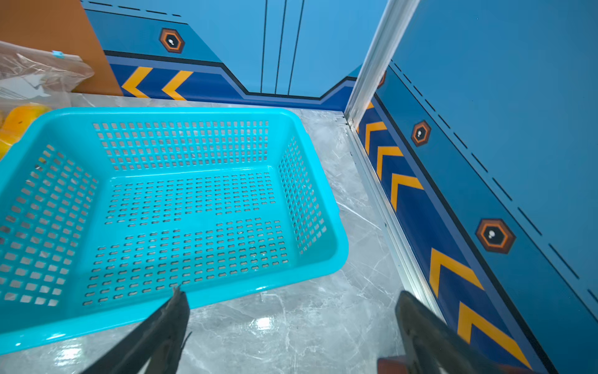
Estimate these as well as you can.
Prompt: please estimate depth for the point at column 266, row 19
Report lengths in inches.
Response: 16.9

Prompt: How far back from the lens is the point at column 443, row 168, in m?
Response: 0.360

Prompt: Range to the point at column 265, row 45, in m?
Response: 0.465

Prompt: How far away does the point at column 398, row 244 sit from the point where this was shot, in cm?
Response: 39.5

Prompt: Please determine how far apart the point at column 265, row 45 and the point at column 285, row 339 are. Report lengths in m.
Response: 0.511

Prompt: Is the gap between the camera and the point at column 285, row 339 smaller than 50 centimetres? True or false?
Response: True

